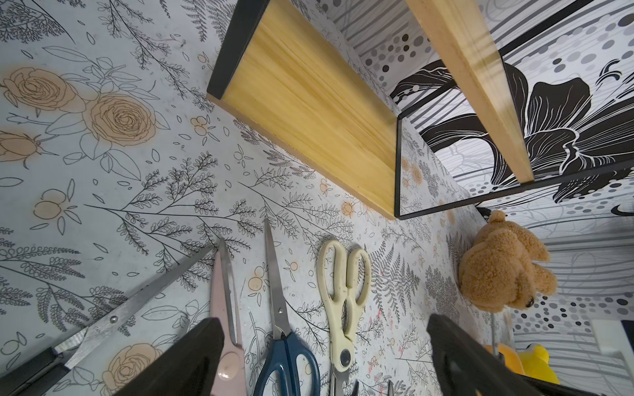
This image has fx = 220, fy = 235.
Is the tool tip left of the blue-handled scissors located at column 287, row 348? no
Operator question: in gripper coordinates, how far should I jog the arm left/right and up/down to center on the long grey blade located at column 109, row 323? In the tool frame, pointing the fingers straight at the long grey blade located at column 109, row 323 calls for a shift of 12.7 cm left and 3.5 cm down.
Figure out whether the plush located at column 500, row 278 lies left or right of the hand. I'd say right.
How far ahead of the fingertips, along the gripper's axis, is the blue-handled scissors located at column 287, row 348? Something like 5.5 cm.
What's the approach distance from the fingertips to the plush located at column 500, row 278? 22.9 cm from the fingertips.
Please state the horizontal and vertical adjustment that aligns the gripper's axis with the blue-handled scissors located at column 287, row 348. The gripper should go 2.9 cm left and 10.7 cm down.
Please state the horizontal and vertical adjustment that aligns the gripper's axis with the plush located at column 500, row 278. Aligning the claw with the plush located at column 500, row 278 in the tool frame takes 31.8 cm right and 20.6 cm down.
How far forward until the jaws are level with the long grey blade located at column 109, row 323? About 2.6 cm, forward only.
